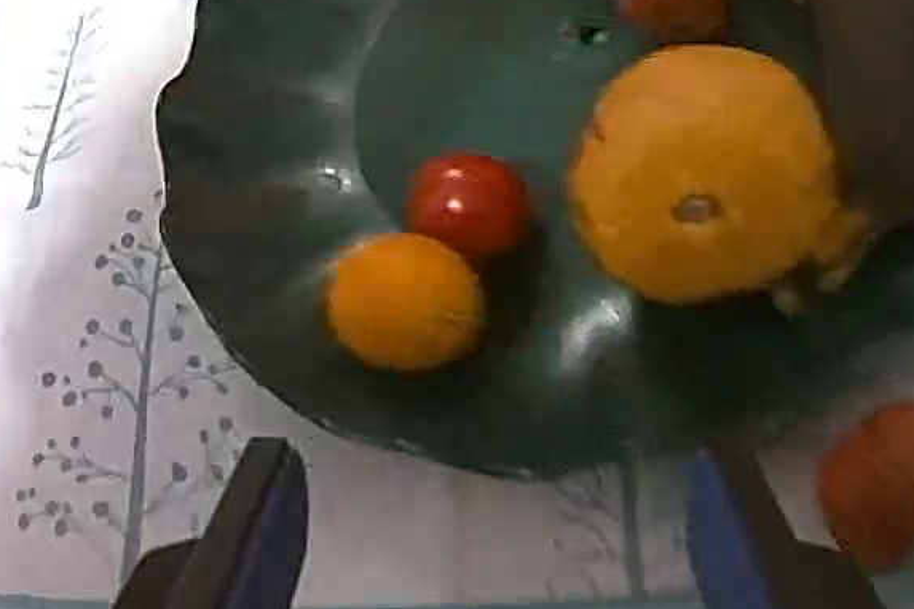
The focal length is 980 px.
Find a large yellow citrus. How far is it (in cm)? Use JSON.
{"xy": [704, 177], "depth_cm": 17.8}
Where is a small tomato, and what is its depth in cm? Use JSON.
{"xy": [472, 201], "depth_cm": 21.5}
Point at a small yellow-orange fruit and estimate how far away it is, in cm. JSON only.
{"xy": [407, 298], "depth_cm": 20.0}
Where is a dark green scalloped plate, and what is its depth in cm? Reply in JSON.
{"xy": [318, 67], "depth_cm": 28.5}
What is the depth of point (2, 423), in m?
0.262
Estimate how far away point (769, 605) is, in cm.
8.5
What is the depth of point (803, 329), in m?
0.191
